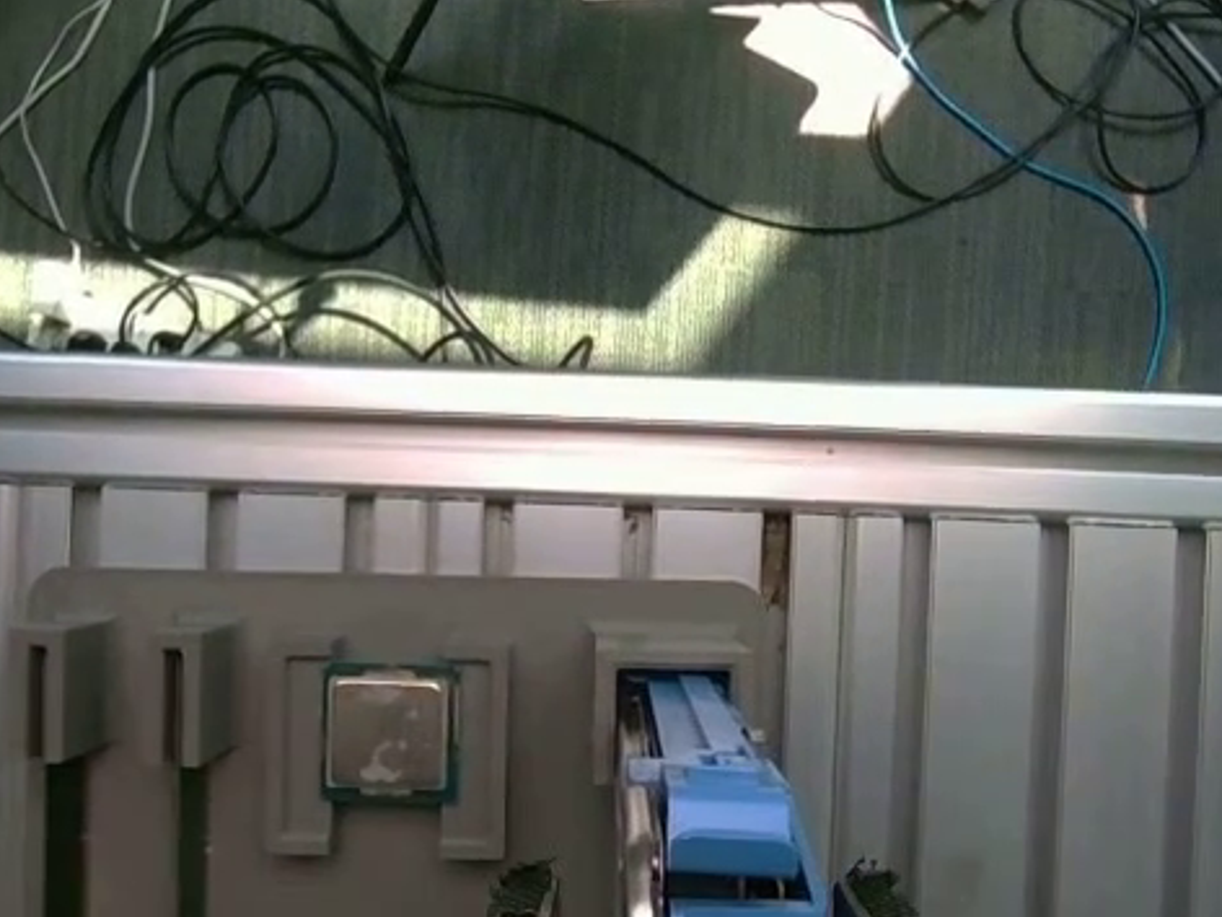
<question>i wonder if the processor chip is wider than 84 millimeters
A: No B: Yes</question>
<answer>A</answer>
